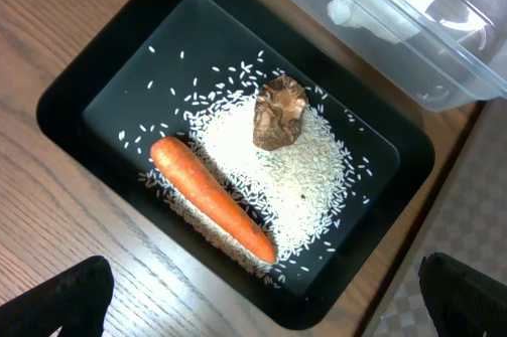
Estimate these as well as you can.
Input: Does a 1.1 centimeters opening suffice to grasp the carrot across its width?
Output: Nope.
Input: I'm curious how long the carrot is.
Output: About 12.8 centimeters.
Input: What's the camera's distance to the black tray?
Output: About 29.6 centimeters.
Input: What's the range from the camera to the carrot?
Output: About 25.3 centimeters.
